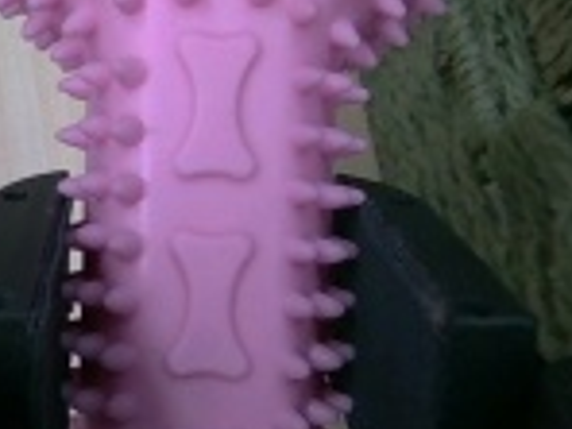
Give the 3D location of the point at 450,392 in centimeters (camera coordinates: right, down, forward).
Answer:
(1.3, 1.4, 7.2)

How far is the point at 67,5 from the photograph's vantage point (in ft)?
0.25

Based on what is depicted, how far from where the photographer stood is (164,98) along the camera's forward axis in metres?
0.07

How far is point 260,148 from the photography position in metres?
0.08

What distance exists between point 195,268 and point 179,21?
0.02 meters

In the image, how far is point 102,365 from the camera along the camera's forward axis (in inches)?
2.99

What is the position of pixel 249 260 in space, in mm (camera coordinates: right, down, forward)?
(-4, 4, 76)

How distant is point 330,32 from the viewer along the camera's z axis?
0.256 ft

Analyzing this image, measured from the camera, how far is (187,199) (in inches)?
2.96

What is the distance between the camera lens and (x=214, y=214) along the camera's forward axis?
0.248 feet

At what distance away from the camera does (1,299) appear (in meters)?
0.07
